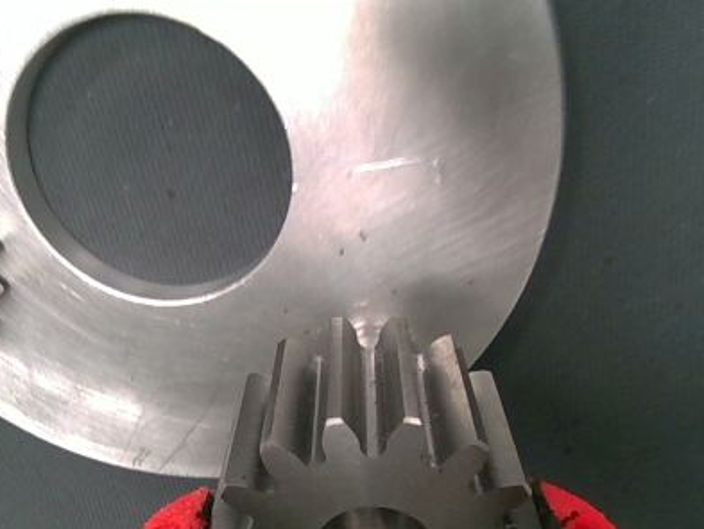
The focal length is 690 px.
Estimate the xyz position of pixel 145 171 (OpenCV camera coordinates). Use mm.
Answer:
(-37, -17, 125)

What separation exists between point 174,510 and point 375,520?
0.03 meters

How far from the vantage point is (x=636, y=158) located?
0.394 feet

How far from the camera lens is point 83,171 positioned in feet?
0.41

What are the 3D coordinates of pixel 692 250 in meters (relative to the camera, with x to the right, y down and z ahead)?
(0.060, -0.002, 0.126)

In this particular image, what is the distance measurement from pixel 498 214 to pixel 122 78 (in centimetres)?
6.7

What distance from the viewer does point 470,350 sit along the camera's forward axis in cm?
12.9

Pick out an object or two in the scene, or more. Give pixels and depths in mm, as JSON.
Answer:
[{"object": "carrier disc", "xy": [446, 97], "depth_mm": 111}]

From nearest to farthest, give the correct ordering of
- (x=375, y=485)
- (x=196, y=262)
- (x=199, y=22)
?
(x=375, y=485) → (x=199, y=22) → (x=196, y=262)

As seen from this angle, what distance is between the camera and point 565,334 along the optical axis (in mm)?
134

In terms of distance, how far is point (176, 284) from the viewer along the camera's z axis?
0.437 feet

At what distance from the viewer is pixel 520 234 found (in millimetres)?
120

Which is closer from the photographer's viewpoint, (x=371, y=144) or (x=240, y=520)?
(x=240, y=520)

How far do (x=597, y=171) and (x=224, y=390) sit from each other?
0.08 metres

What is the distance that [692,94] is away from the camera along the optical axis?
0.380 feet

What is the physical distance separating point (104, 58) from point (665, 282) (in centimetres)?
10.6

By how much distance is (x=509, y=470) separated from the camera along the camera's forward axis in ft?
0.27

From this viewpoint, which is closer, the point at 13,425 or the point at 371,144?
the point at 371,144
